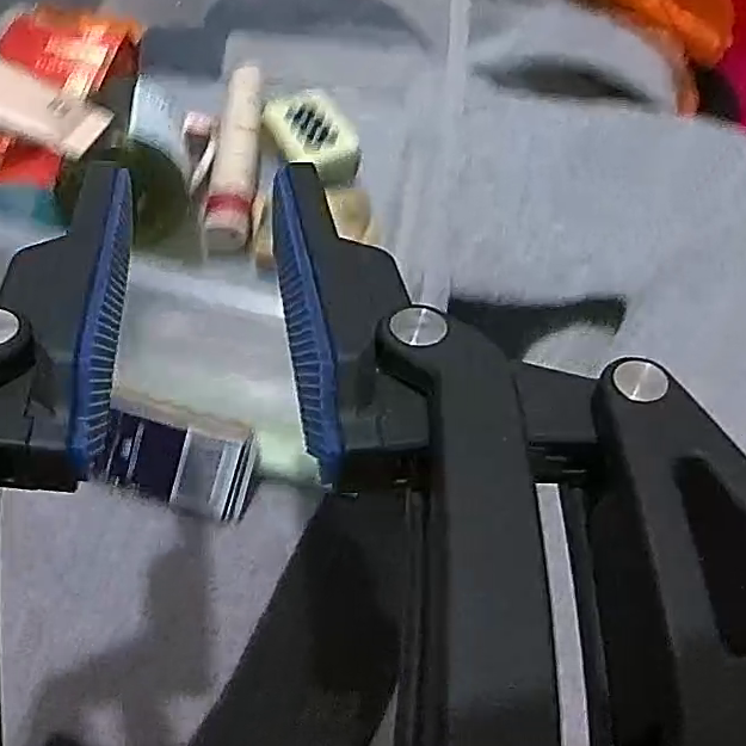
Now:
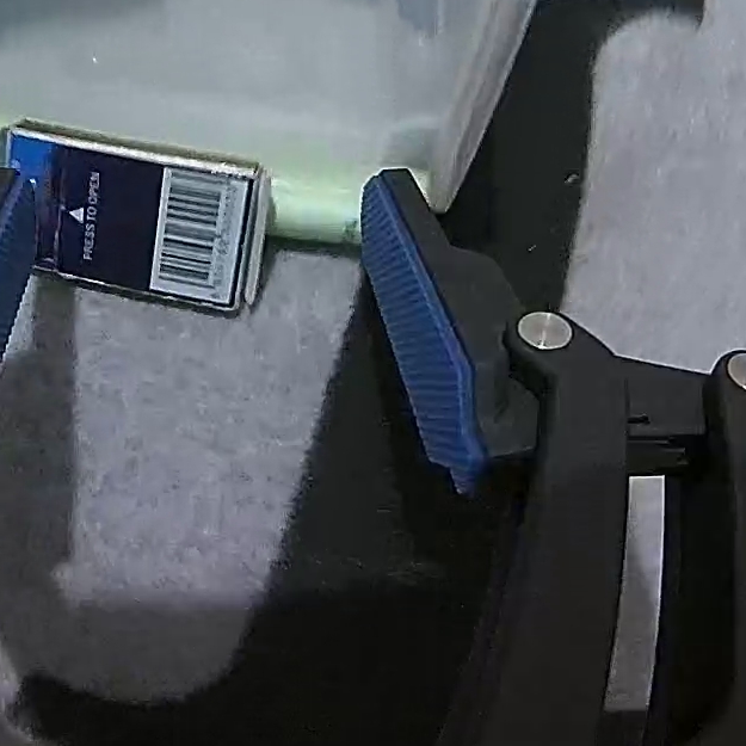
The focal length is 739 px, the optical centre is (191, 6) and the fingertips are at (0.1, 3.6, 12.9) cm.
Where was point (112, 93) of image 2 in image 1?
[159, 371]
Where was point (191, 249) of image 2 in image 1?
[199, 482]
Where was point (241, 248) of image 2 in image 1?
[234, 483]
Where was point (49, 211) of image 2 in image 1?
[107, 441]
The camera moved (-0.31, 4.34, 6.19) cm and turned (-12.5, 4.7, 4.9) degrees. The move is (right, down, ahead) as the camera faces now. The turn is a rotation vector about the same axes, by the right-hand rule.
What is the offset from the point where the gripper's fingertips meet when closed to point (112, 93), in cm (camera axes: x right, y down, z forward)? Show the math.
In image 1: (159, 371)
Lens distortion: too large to triangulate
Depth ≈ 13.2 cm
Right of the camera = (x - centre x) · depth / focal length = (112 - 191) · 13.2 / 739 = -1.4 cm
Down from the camera = (y - centre y) · depth / focal length = (93 - 6) · 13.2 / 739 = 1.6 cm
From the fingertips = (right, down, depth) - fingertips = (-1.4, 1.6, 13.2) - (0.1, 3.6, 12.9) = (-1.5, -2.0, 0.3) cm
If I closed now, would that point be between the fingertips? no
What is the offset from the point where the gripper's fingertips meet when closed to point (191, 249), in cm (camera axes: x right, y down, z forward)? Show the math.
In image 1: (199, 482)
Lens distortion: too large to triangulate
Depth ≈ 12.7 cm
Right of the camera = (x - centre x) · depth / focal length = (191 - 191) · 12.7 / 739 = 0.0 cm
Down from the camera = (y - centre y) · depth / focal length = (249 - 6) · 12.7 / 739 = 4.2 cm
From the fingertips = (right, down, depth) - fingertips = (0.0, 4.2, 12.7) - (0.1, 3.6, 12.9) = (-0.1, 0.6, -0.2) cm
If I closed now, would that point be between the fingertips? yes
